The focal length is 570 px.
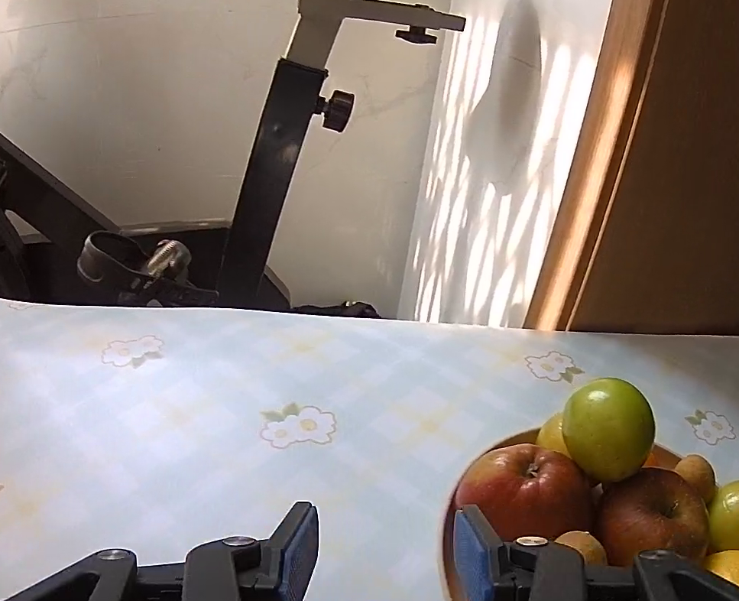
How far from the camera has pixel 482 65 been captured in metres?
0.731

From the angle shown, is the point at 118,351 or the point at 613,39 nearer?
the point at 118,351

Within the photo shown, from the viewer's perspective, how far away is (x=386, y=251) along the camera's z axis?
3.714 ft

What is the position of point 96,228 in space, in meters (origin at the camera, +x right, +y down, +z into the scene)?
(-0.363, -0.106, 0.701)

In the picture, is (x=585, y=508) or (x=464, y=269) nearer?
(x=585, y=508)

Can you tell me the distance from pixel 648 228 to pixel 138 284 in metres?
0.483

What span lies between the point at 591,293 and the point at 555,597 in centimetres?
44.5

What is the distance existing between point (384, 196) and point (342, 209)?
0.269ft

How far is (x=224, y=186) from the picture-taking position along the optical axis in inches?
39.41

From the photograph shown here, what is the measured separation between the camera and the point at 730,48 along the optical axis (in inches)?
14.26

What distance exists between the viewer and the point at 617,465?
0.771 ft

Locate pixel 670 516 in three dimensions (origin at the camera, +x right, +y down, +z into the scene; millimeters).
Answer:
(139, 95, 223)

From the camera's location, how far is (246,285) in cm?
78.7

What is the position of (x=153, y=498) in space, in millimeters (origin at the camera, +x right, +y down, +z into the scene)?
(-114, 100, 271)

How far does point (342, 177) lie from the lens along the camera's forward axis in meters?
1.032

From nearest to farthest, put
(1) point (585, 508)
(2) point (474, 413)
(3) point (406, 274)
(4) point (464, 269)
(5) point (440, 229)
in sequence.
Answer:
(1) point (585, 508)
(2) point (474, 413)
(4) point (464, 269)
(5) point (440, 229)
(3) point (406, 274)

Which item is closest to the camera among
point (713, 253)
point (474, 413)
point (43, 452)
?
point (43, 452)

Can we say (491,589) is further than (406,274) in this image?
No

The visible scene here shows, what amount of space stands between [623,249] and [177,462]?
0.390m

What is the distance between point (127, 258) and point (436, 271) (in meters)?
0.499

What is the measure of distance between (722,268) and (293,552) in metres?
0.529

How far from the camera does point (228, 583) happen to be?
0.082 meters

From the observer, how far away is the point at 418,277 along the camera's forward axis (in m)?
1.051
